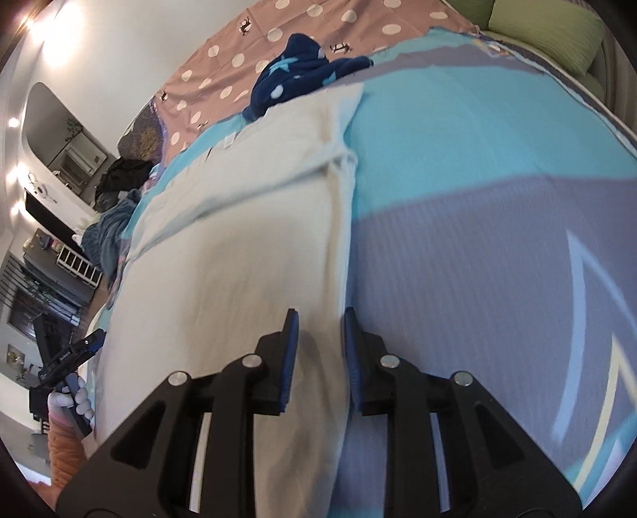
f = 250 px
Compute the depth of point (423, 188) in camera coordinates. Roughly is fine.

142 millimetres.

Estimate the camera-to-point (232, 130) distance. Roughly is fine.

662 millimetres.

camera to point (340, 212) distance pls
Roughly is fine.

155 millimetres.

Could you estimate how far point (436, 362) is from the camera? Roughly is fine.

90 millimetres.

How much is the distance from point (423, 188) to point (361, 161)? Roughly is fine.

60 millimetres.

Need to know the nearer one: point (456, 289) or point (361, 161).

Point (456, 289).

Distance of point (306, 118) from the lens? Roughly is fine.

257 millimetres.

